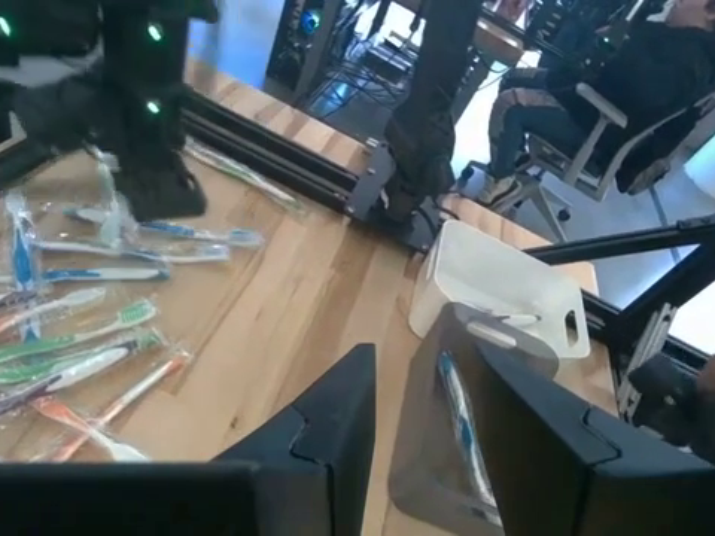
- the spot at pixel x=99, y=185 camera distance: 20.7 inches
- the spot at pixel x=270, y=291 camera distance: 20.4 inches
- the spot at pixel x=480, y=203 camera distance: 95.2 inches
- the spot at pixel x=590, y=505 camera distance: 2.2 inches
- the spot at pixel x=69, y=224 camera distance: 18.9 inches
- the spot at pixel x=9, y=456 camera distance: 13.2 inches
